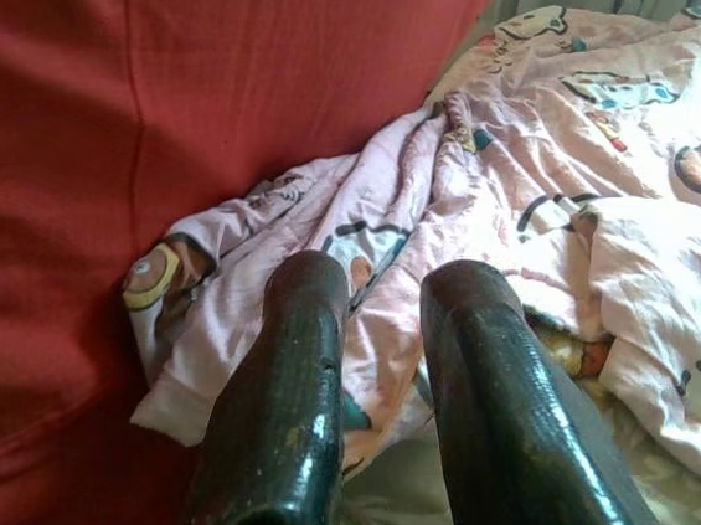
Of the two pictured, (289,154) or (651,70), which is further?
(651,70)

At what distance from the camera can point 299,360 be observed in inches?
2.60

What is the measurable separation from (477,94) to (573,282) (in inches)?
18.00

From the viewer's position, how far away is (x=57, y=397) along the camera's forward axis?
0.377 m

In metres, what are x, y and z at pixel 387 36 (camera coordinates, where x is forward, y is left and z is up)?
(0.523, -0.039, 0.236)

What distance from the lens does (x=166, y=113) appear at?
0.319 meters

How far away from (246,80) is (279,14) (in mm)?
53

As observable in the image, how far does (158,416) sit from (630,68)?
101.1 cm

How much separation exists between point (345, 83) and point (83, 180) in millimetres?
302

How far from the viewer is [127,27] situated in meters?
0.255

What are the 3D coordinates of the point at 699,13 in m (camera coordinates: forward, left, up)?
(1.093, -0.761, 0.545)

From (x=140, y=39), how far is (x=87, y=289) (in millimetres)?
188

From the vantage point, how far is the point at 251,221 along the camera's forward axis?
0.477m

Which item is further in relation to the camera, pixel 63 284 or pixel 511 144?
pixel 511 144

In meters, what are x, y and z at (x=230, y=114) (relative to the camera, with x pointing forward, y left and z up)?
(0.389, 0.094, 0.114)

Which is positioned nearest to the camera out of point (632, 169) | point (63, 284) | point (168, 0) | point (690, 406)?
point (168, 0)

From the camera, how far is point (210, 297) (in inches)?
17.08

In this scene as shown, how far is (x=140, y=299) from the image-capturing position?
0.397m

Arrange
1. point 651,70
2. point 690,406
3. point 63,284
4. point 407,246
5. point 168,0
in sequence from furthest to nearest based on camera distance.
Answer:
point 651,70 → point 407,246 → point 690,406 → point 63,284 → point 168,0

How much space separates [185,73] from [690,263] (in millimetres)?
446

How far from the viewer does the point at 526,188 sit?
0.651m

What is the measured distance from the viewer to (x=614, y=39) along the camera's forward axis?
3.439 feet

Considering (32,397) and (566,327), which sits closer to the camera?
(32,397)
